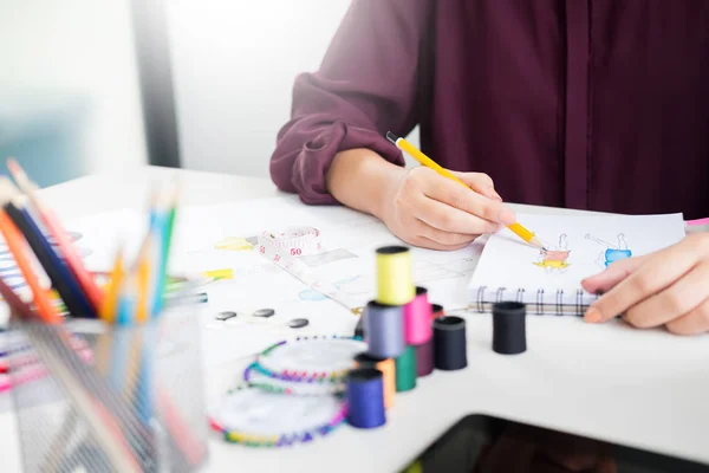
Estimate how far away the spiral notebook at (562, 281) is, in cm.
74.9
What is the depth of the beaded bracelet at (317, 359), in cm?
52.1
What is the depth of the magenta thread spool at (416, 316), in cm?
50.6
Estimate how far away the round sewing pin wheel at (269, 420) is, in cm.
46.3
